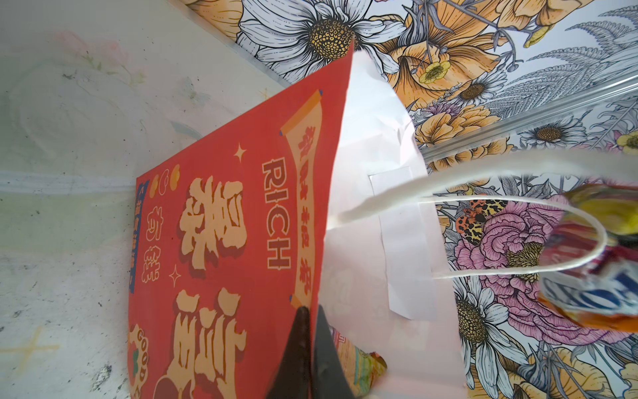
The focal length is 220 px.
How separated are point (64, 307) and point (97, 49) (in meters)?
0.27

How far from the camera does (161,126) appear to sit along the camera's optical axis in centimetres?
29.9

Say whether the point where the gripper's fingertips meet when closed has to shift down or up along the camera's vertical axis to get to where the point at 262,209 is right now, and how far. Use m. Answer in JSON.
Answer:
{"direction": "up", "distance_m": 0.043}

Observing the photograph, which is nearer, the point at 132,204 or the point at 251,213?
the point at 251,213

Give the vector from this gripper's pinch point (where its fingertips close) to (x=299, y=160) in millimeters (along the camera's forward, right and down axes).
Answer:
(4, -4, -64)

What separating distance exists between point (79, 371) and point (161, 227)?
147 millimetres

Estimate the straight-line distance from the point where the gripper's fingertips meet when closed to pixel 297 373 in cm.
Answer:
3.3

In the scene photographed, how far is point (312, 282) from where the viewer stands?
0.08 metres

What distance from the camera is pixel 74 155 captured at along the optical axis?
232mm

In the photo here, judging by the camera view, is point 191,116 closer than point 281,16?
Yes

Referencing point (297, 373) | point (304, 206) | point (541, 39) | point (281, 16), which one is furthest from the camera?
point (541, 39)

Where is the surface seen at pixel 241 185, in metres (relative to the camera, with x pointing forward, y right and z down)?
(0.124, -0.038, -0.004)

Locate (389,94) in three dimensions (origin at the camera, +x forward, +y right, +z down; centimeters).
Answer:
(15.4, 5.4, -6.3)

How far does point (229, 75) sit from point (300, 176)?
1.259ft

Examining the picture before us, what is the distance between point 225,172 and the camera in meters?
0.14

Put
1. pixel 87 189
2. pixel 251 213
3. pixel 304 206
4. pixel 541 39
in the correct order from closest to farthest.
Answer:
pixel 304 206 → pixel 251 213 → pixel 87 189 → pixel 541 39

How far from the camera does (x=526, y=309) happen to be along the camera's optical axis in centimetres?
58.7

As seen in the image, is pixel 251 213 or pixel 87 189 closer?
pixel 251 213

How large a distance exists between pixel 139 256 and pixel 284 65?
1.450ft

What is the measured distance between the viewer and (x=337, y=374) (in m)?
0.06

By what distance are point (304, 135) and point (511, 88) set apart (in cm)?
74.0

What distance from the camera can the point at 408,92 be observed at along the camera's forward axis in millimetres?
575

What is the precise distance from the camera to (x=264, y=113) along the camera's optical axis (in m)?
0.12

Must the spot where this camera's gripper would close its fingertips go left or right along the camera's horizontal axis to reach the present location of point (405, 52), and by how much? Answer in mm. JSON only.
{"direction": "right", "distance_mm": 203}

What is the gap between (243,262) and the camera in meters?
0.12

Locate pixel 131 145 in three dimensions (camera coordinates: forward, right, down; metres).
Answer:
(0.270, -0.216, -0.053)

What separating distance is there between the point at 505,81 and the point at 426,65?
22.8 centimetres
